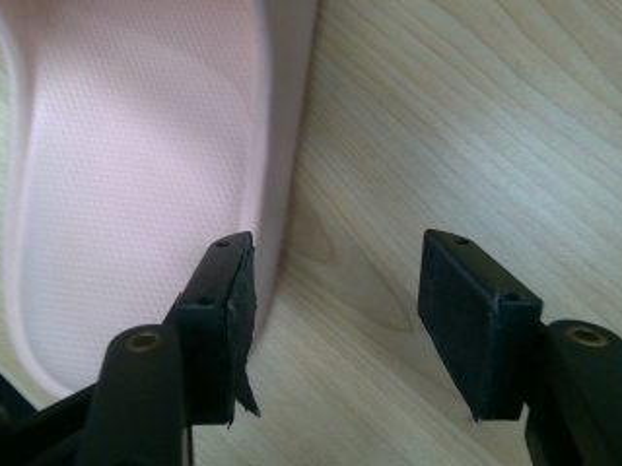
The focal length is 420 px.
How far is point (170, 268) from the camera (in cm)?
13.1
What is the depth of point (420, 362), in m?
0.158
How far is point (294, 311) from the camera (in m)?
0.159
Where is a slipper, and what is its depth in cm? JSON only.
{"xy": [158, 82], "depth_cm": 13.4}
